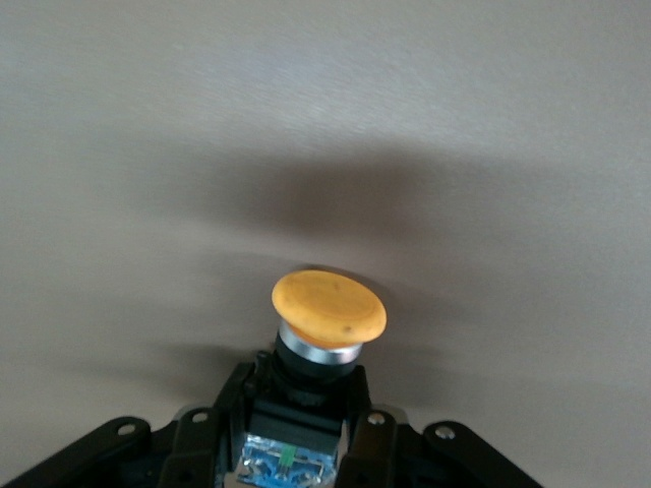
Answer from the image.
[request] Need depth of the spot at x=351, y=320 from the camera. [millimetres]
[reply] 122
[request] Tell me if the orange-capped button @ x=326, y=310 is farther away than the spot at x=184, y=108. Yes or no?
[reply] No
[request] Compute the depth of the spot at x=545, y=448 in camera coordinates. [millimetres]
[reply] 165
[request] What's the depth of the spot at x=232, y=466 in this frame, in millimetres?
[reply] 124
